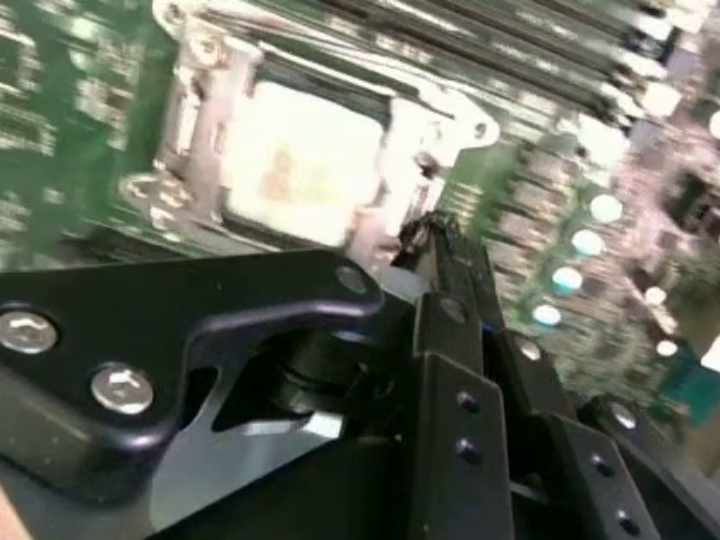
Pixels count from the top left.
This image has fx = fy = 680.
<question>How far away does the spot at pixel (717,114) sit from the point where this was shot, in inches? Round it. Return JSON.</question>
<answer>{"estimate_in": 8}</answer>
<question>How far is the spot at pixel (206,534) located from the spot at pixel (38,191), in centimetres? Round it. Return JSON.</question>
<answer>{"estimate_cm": 19}</answer>
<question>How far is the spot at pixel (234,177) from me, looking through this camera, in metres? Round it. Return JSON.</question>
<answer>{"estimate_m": 0.21}</answer>
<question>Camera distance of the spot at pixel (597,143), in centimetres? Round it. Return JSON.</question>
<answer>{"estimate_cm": 21}</answer>
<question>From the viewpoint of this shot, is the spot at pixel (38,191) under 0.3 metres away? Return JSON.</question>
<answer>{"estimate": true}</answer>
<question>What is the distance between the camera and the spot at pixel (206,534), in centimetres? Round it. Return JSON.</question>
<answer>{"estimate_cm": 7}</answer>
